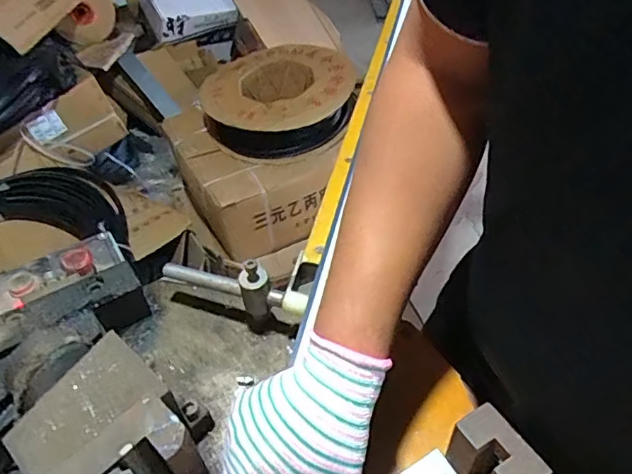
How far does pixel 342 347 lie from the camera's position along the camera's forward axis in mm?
359

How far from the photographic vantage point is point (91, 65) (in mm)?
1954

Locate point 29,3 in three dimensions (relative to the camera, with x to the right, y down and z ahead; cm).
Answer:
(-94.6, -77.0, 173.7)

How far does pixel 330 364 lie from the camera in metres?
0.365

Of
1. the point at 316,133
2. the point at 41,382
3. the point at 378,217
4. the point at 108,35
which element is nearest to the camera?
the point at 378,217

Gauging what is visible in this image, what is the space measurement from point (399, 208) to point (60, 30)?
1982 mm

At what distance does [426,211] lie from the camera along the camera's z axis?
36.8cm

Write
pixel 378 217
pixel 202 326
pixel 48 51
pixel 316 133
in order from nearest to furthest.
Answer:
1. pixel 378 217
2. pixel 202 326
3. pixel 316 133
4. pixel 48 51

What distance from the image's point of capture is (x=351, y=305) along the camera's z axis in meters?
0.365

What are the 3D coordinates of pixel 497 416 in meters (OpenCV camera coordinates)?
(0.119, 0.118, 0.346)

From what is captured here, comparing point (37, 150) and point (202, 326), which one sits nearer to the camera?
point (202, 326)

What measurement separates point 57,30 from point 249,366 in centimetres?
184.3

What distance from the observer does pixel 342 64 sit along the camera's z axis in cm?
164.2

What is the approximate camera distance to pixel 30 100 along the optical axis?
154.8 centimetres

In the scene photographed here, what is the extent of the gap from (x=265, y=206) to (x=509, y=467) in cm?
120.1

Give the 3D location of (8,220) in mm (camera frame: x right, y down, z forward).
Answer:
(-856, -46, 1463)

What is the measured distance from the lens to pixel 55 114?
1.611m

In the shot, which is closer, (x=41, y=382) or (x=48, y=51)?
(x=41, y=382)

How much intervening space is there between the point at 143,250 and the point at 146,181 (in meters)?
0.540

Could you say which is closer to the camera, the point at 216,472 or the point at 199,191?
the point at 216,472

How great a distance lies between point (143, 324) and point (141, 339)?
0.72 inches

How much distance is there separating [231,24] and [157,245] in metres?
1.326

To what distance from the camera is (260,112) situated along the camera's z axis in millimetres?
1523
